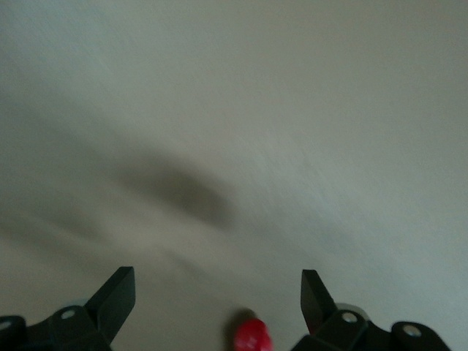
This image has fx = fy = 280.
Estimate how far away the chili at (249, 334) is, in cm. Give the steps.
True size ≈ 2.6 cm
Endpoints: (235, 334), (269, 334)
Size in pixels = 269 - 235 = 34 px
Depth = focal length · true size / size in pixels = 280 · 2.6 / 34 = 21.4 cm
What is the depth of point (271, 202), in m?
0.21
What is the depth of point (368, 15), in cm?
19.3
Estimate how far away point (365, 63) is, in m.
0.20
